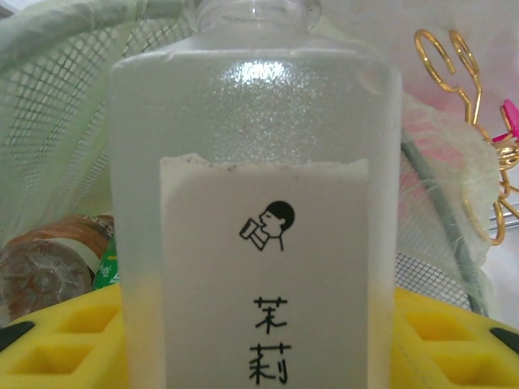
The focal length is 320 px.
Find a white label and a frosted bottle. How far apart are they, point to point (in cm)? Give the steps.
White label: pixel (265, 239), depth: about 5.4 cm
Frosted bottle: pixel (255, 88), depth: about 5.5 cm
Offset across the image: about 2.6 cm
Depth offset = 5.5 - 5.4 = 0.1 cm
Straight-line distance = sqrt(offset across the image^2 + depth offset^2) = sqrt(2.6^2 + 0.1^2) = 2.6 cm
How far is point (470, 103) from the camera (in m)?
0.364
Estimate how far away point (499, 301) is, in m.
0.553
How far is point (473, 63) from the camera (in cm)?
32.9
